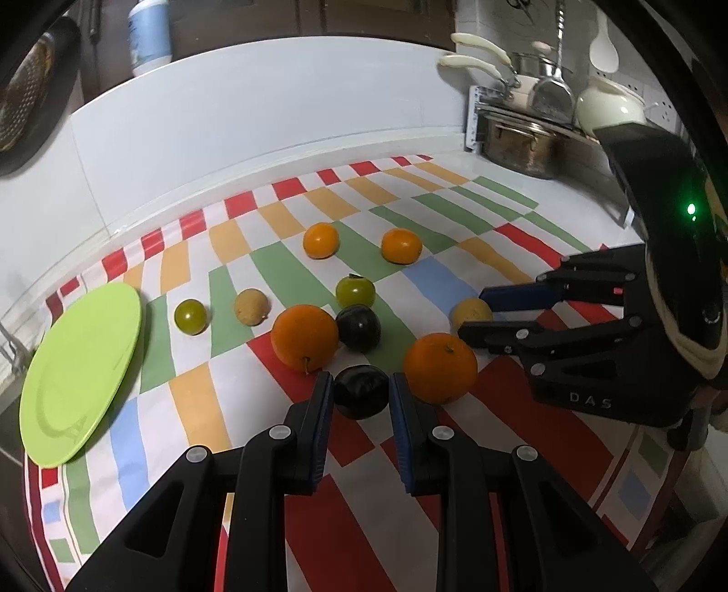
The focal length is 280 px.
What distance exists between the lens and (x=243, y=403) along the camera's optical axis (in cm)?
15.6

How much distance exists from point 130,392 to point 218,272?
0.476 ft

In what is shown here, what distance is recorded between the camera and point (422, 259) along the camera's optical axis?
0.25 metres

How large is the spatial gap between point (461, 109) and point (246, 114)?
470 millimetres

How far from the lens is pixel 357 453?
5.30 inches

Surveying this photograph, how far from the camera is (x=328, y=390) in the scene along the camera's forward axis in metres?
0.11

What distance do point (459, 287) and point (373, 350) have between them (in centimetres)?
9.5

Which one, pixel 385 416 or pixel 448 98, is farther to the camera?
pixel 448 98

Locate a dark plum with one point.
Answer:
[361,391]

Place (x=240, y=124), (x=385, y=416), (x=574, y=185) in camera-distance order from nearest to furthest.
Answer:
(x=385, y=416) < (x=240, y=124) < (x=574, y=185)

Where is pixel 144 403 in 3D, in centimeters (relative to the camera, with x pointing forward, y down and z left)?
(15.1, 6.9, 15.8)

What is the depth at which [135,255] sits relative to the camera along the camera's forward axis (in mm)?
289

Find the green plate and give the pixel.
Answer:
(59, 400)

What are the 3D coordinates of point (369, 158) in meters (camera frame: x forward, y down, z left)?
(0.437, -0.262, -0.015)

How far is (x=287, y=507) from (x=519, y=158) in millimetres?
629

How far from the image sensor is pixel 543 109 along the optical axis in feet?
1.12

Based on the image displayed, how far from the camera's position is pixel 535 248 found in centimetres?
26.0

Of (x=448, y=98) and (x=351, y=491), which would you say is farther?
(x=448, y=98)

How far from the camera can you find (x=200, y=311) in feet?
0.63
